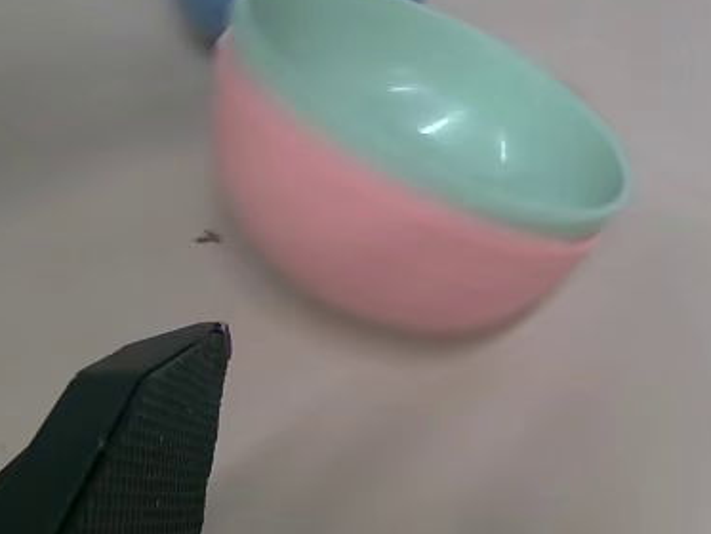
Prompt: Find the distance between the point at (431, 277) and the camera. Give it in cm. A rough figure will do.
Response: Approximately 21cm.

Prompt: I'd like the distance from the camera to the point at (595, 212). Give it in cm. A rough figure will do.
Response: Estimated at 22cm.

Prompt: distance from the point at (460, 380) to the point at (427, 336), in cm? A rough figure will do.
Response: The distance is about 2cm.

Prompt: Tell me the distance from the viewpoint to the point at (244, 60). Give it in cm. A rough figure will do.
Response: I'd estimate 21cm.

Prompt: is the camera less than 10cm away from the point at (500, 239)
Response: no

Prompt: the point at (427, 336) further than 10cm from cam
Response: yes

